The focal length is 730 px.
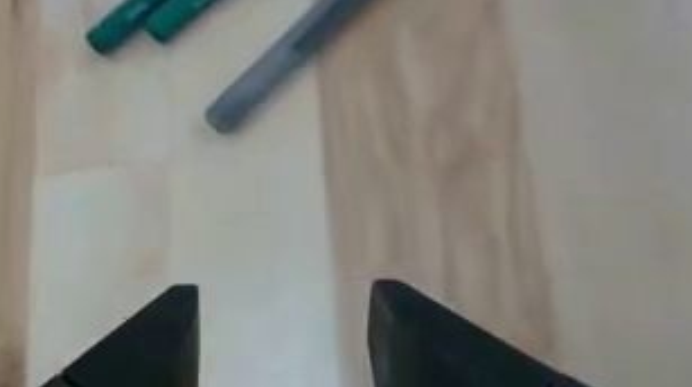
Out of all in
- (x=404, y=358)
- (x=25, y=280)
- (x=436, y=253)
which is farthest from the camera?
(x=25, y=280)

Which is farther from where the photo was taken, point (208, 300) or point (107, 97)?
point (107, 97)

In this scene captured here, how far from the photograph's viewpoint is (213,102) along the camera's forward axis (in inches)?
7.43

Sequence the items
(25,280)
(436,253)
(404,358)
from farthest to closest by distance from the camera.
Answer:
(25,280) > (436,253) > (404,358)

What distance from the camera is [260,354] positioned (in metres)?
0.174

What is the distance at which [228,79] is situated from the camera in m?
0.194

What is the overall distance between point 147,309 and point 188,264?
3.66 inches

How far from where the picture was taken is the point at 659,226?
0.162 metres

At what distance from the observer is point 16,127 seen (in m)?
0.207

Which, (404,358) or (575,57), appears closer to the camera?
(404,358)

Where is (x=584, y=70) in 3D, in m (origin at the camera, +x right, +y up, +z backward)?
(0.052, 0.027, -0.172)

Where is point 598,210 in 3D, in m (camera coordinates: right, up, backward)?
(0.052, -0.004, -0.165)

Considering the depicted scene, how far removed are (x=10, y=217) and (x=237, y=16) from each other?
8.8cm

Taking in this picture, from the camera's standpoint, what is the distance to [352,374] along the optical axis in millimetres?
168

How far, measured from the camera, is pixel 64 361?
0.610ft

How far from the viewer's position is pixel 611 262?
6.38 inches

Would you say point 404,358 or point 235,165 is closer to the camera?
point 404,358

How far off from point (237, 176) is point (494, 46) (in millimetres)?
69

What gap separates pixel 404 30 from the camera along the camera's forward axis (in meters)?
0.185

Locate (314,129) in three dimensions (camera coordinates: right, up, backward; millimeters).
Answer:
(-8, 16, -184)

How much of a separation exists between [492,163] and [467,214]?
1.3cm

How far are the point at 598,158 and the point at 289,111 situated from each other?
72mm

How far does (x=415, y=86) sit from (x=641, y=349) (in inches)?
2.94
